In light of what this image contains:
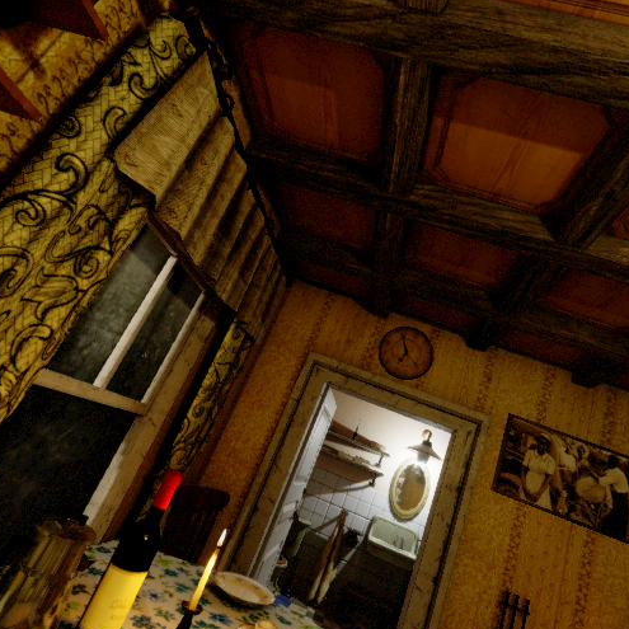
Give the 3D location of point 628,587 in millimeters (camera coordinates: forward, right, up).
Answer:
(2554, 2129, -1853)

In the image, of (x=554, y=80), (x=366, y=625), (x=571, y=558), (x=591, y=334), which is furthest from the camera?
(x=366, y=625)

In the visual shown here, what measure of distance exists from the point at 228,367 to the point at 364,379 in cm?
124

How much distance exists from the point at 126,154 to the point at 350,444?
5.08 meters

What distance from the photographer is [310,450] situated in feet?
11.8

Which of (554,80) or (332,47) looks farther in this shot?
(332,47)

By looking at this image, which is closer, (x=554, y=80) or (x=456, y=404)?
(x=554, y=80)

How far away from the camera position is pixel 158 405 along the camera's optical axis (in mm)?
2197

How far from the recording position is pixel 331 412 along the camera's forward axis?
4.10 metres

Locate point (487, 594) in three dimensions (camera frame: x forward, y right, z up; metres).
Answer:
(2.64, 1.18, -1.90)

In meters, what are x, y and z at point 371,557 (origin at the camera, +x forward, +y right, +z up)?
(5.09, 0.75, -3.10)

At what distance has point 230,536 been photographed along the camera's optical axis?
9.56ft

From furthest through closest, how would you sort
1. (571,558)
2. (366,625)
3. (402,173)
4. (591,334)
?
(366,625) > (571,558) > (591,334) > (402,173)

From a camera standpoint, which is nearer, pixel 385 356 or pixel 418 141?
pixel 418 141

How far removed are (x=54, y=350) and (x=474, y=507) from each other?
9.22ft

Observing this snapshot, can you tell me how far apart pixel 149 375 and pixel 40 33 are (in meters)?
1.48

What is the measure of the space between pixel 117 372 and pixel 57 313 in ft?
2.54

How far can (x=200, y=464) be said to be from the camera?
3022 mm

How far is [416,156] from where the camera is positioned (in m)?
1.73

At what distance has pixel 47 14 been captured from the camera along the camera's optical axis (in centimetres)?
94

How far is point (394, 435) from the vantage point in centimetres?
561

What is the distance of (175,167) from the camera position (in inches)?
52.9

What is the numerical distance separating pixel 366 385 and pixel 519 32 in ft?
8.32
